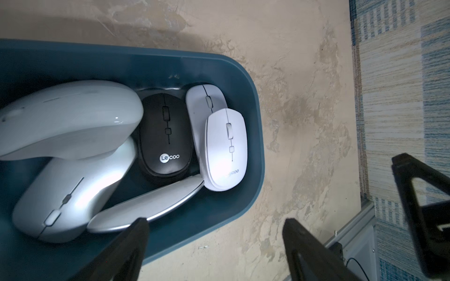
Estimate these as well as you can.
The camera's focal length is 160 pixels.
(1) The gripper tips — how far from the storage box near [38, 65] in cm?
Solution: 16.2 centimetres
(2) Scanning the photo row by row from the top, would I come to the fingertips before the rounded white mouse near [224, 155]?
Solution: No
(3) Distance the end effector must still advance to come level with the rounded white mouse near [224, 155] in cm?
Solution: 9.0 centimetres
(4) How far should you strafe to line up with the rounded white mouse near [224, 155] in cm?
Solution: Right 0.7 centimetres
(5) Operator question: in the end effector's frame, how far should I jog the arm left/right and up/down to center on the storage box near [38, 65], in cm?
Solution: Left 12.8 centimetres / up 8.0 centimetres
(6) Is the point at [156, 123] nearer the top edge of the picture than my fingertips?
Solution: Yes
